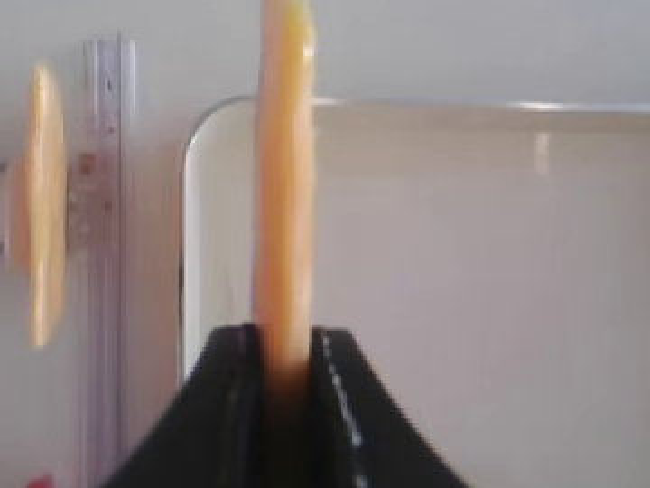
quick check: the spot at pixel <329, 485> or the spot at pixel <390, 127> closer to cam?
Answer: spot at pixel <329, 485>
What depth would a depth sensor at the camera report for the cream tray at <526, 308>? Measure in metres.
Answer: 0.394
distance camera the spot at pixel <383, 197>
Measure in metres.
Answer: 0.375
